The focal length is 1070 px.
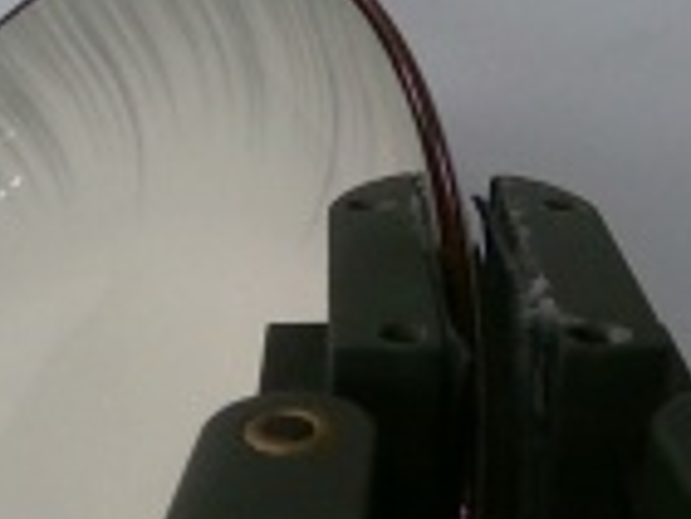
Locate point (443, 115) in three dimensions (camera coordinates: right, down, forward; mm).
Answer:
(15, -22, 167)

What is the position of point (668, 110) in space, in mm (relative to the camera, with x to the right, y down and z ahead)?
(44, -20, 145)

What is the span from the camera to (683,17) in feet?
0.492

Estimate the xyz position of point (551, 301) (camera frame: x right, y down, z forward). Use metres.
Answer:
(0.017, 0.004, 0.088)

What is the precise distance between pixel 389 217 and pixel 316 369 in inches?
0.80

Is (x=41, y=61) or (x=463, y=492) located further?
(x=41, y=61)

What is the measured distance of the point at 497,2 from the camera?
17.0 cm

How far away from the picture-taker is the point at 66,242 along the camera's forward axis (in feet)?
0.666

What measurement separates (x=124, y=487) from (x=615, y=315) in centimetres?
11.3

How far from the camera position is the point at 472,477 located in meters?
0.087

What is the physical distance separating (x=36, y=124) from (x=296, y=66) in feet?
0.201

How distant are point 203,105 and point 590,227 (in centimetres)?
10.1

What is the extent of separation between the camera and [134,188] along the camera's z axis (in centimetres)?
19.6

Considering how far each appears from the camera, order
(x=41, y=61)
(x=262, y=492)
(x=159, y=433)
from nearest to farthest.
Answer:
(x=262, y=492) → (x=159, y=433) → (x=41, y=61)

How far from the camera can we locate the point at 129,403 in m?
0.183

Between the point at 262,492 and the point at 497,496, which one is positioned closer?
the point at 262,492

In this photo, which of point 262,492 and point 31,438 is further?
point 31,438

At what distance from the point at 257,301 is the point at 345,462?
0.336 ft

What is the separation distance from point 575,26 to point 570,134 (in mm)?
19

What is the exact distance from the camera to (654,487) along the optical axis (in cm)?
7.5

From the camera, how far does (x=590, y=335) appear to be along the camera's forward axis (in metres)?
0.084

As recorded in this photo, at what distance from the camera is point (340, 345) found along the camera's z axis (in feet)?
0.274

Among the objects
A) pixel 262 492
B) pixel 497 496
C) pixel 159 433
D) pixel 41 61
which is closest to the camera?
pixel 262 492
